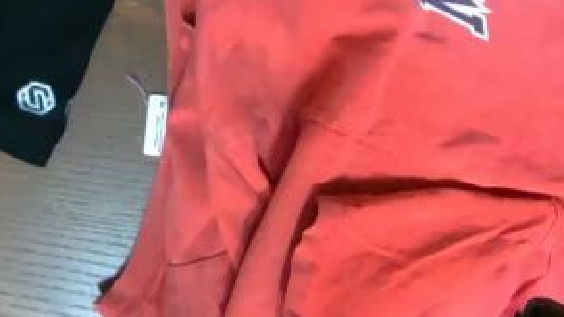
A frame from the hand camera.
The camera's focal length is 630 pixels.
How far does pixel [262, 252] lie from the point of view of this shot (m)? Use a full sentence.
Relative to the camera, pixel [262, 252] sits at a depth of 0.303 meters.

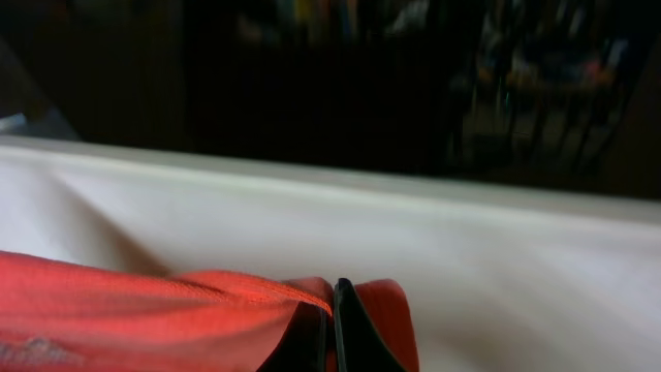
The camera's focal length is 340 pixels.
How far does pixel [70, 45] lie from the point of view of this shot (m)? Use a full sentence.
Relative to the camera, pixel [70, 45] sits at a depth of 0.468 meters.

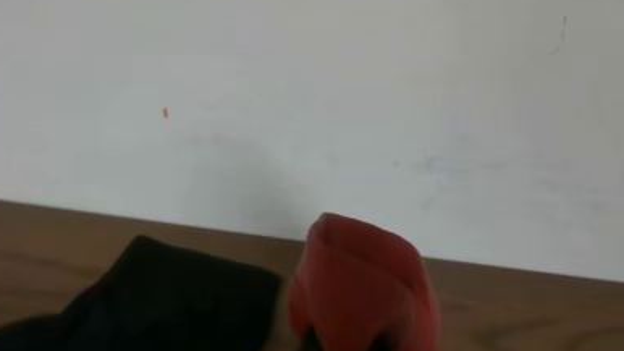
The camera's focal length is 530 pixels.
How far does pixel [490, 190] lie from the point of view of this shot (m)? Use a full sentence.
Relative to the camera, pixel [490, 190] sits at a depth of 0.557 meters.

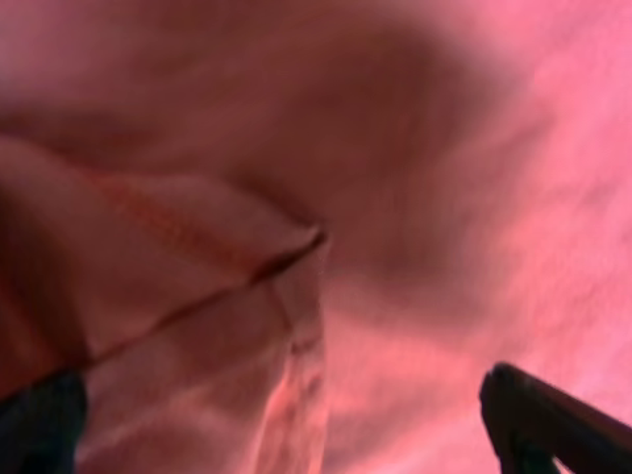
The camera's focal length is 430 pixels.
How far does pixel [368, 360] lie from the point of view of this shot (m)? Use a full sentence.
Relative to the camera, pixel [368, 360] sits at a depth of 0.131 meters.

